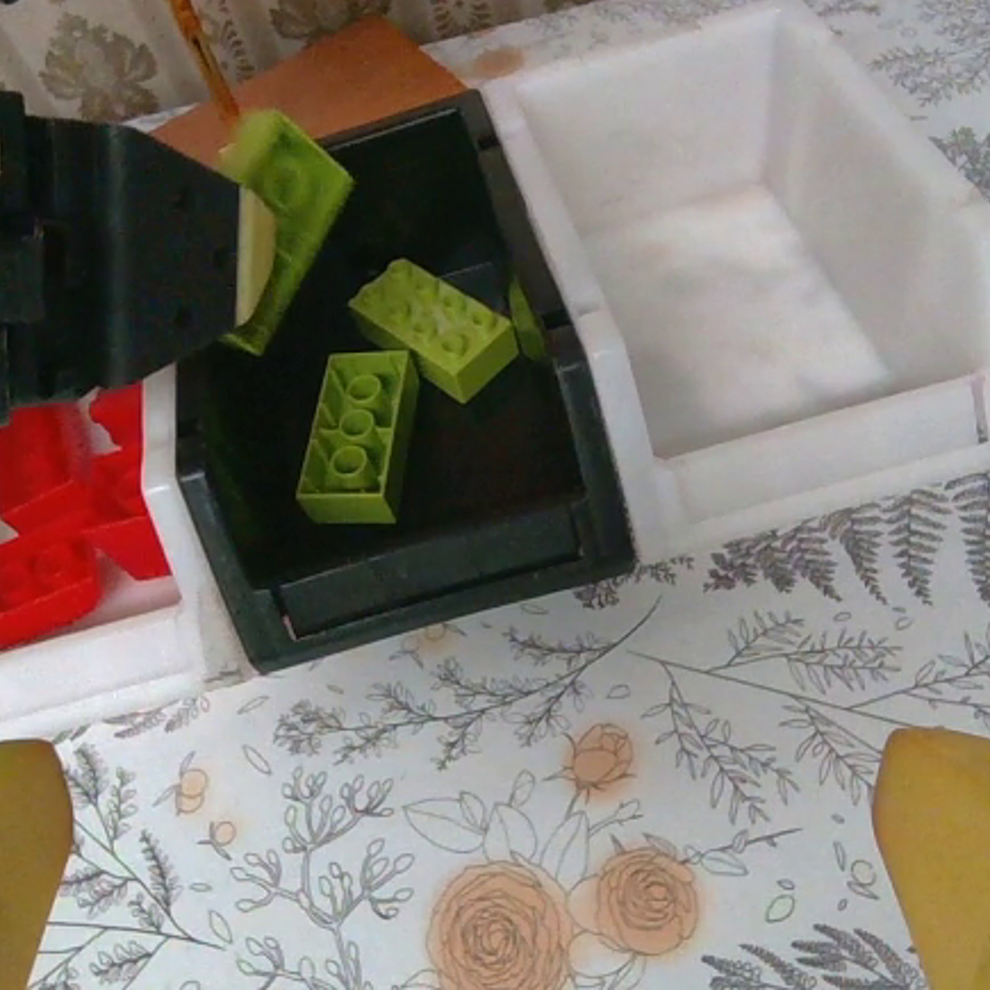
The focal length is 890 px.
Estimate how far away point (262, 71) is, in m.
0.52
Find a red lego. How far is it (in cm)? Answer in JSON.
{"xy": [37, 581], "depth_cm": 31.6}
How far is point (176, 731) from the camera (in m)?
0.29
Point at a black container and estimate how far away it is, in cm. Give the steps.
Location: (513, 513)
Opposite edges: (179, 451), (571, 324)
Apparent size = sqrt((571 - 179)^2 + (451 - 324)^2) = 412 px
Physical size: about 11.9 cm
Distance from the camera = focal length * physical size / apparent size = 890 * 11.9 / 412 = 25.7 cm
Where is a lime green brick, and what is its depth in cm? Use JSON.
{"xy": [269, 158], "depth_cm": 26.3}
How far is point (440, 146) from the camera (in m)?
0.33
